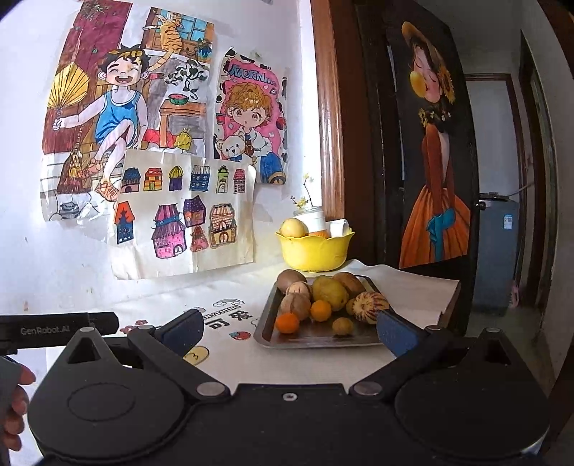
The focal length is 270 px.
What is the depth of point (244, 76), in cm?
61.7
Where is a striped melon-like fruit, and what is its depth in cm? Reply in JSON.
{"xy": [369, 306], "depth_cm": 35.7}
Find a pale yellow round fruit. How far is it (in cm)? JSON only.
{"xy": [294, 227], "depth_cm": 63.2}
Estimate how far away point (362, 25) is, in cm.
79.6
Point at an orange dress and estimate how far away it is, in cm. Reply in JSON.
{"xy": [436, 179], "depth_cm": 103.7}
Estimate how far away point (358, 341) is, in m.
0.306
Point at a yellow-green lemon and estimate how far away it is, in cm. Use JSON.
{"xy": [330, 292], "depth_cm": 42.3}
